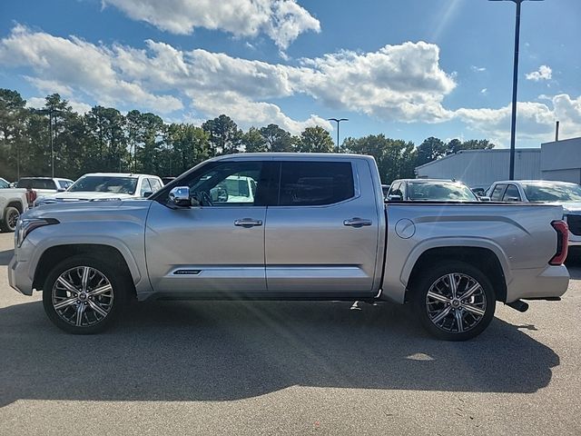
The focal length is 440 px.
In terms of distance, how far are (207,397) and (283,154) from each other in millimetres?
2685

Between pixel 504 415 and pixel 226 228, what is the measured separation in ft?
9.62

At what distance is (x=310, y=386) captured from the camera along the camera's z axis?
365cm

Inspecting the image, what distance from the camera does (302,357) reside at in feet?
13.9

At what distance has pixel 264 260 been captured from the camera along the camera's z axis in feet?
15.2

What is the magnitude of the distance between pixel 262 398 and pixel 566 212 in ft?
26.5

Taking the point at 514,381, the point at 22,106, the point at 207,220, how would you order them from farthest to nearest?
the point at 22,106
the point at 207,220
the point at 514,381

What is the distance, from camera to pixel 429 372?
3939 millimetres

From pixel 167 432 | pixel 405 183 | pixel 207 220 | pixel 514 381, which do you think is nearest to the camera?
pixel 167 432

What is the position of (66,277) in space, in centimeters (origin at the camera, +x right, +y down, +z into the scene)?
(-239, 64, 473)

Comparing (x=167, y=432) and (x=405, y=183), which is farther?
(x=405, y=183)

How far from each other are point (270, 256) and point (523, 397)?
255cm

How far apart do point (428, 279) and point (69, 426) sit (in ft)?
11.4

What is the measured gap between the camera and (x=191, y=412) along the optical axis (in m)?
3.21

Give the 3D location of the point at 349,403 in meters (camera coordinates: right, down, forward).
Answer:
(0.45, 1.41, 3.36)

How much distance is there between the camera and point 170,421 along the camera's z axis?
3.09m

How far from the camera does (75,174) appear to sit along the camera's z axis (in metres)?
74.4

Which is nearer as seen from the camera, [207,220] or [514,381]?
[514,381]

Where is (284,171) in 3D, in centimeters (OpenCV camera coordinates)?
(-7, -52, 488)

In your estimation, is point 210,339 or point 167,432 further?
point 210,339

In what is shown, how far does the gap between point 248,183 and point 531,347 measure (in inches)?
136

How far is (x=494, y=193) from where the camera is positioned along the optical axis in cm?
1186

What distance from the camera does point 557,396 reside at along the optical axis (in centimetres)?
353
